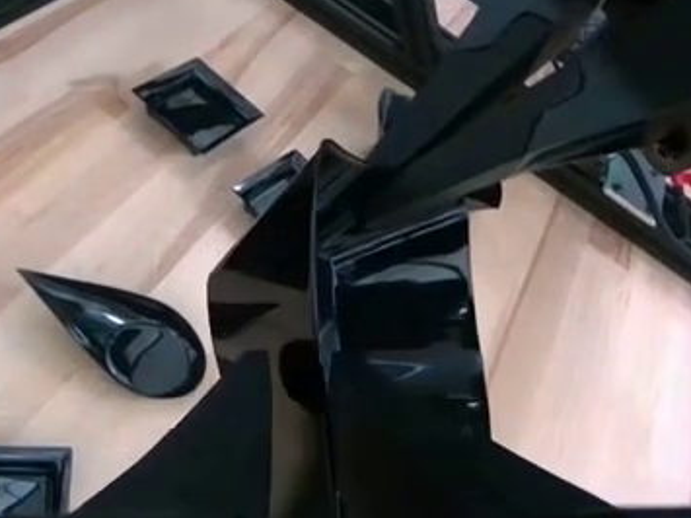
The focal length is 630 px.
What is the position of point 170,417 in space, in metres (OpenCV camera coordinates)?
(-0.083, 0.075, 0.290)

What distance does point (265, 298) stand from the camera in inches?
4.61

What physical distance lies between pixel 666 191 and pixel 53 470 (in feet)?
1.634

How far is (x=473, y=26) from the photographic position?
137 mm

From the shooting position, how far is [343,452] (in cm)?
9.4

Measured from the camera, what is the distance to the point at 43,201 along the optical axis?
12.68 inches

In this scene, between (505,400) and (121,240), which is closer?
(121,240)

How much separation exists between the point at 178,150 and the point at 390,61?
0.703 ft

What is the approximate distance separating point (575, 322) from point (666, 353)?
0.251 ft

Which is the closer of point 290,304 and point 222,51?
point 290,304

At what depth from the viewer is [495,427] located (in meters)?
0.373

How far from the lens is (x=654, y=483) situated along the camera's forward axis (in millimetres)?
403

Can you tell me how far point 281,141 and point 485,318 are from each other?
6.93 inches

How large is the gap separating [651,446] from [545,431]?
3.09 inches

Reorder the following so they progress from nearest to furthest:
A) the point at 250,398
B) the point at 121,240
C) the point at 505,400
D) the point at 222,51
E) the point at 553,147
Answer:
the point at 250,398 → the point at 553,147 → the point at 121,240 → the point at 505,400 → the point at 222,51

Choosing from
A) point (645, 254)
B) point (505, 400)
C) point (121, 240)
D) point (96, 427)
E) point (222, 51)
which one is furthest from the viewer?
point (645, 254)

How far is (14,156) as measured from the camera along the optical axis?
0.329 metres

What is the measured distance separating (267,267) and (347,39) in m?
0.443

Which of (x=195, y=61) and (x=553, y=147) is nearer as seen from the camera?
(x=553, y=147)

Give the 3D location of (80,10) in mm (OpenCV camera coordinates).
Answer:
(-180, -169, 414)

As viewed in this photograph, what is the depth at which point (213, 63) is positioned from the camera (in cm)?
44.3

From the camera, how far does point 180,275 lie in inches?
13.23

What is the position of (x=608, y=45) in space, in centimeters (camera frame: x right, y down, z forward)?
(4.9, -4.0, 12.9)
